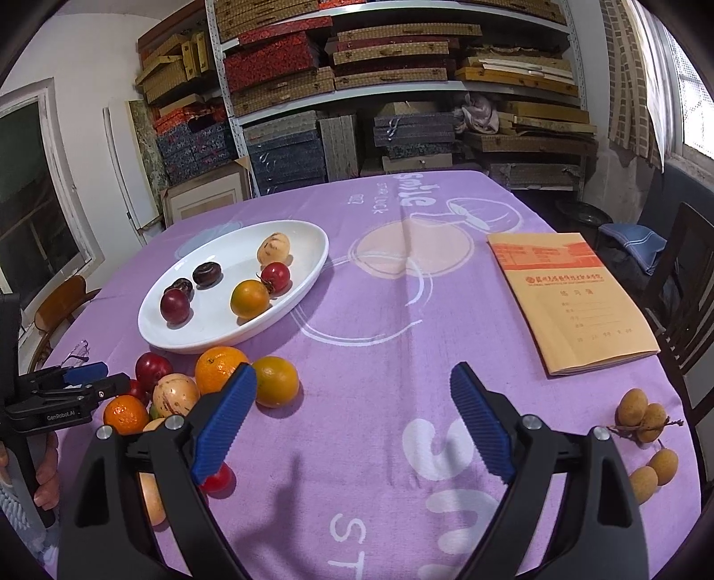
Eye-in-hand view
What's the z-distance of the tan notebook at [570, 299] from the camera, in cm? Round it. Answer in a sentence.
In this image, the depth of the tan notebook at [570, 299] is roughly 21 cm.
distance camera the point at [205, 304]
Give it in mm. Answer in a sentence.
The point at [205, 304] sits 304 mm from the camera.
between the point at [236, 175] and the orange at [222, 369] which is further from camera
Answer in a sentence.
Of the point at [236, 175] and the orange at [222, 369], the one sitting further away is the point at [236, 175].
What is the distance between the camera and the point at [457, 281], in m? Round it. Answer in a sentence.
Looking through the camera, the point at [457, 281] is about 0.27 m away.
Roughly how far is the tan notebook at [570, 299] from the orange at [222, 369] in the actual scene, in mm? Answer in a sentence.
As the crow flies, the tan notebook at [570, 299] to the orange at [222, 369] is 316 mm.
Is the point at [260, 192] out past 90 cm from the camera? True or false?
True.
